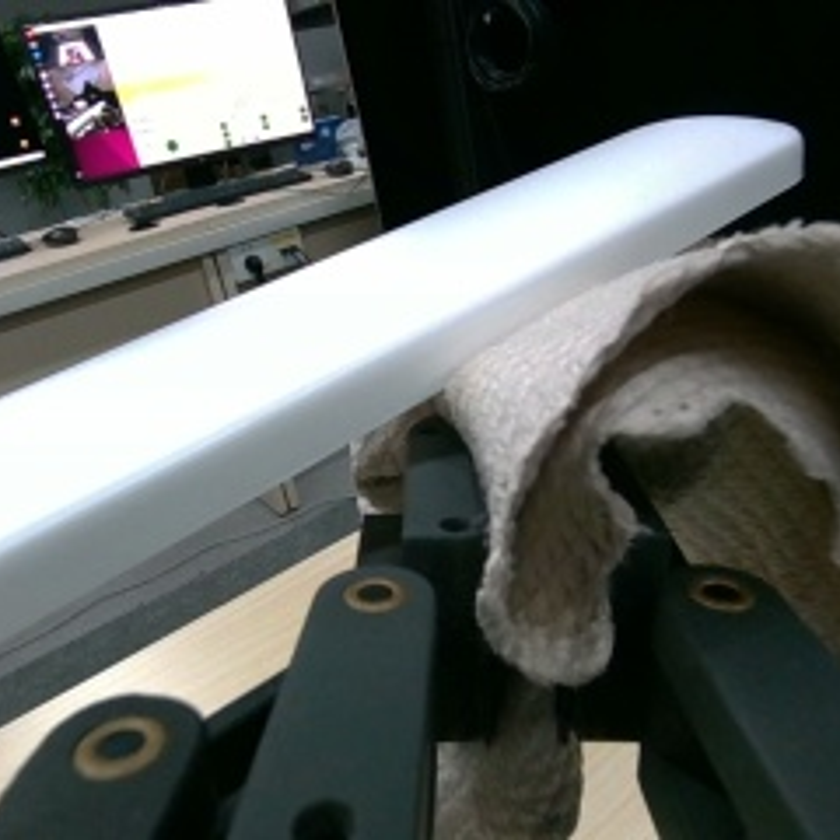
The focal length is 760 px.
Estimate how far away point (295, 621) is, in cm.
53.1
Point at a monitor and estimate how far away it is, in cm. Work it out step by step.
Position in the image: (169, 78)
Edge pixels: (46, 106), (298, 60)
Apparent span = √((298 - 46)² + (106 - 60)²) = 256 px
Actual span ≈ 59.8 cm
Distance from the camera = focal length · actual span / apparent span = 760 · 59.8 / 256 = 177.5 cm
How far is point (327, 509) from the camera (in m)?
1.928
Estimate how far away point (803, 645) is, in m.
0.064
